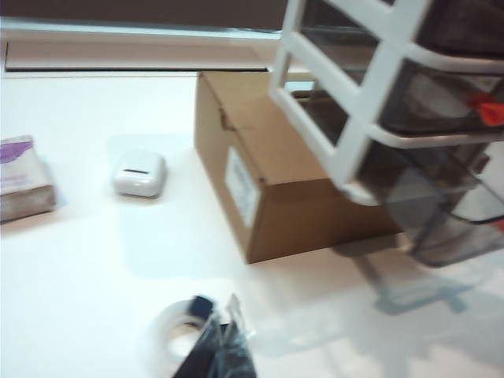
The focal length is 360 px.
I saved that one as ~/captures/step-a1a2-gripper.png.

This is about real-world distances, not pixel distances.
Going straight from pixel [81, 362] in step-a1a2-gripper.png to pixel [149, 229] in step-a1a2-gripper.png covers 4.5 inches.
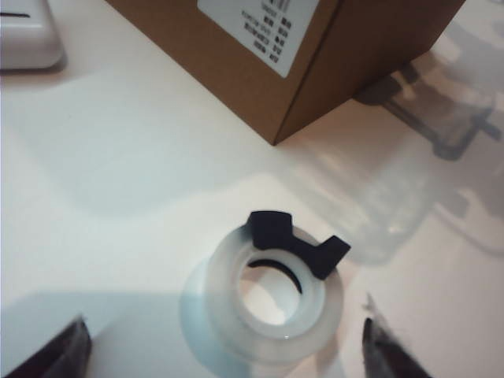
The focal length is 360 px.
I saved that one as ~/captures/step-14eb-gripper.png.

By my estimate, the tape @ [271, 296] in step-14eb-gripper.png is 5.3 inches from the camera.
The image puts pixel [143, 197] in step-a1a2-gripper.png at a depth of 13.3 inches.
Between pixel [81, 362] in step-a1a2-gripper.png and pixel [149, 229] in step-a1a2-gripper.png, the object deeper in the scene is pixel [149, 229] in step-a1a2-gripper.png.
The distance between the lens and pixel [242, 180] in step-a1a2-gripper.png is 11.1 inches.
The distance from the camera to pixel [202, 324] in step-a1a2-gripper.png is 9.8 inches.
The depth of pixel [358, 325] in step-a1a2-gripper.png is 11.1 inches.
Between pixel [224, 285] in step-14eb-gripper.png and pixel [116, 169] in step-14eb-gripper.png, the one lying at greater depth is pixel [116, 169] in step-14eb-gripper.png.
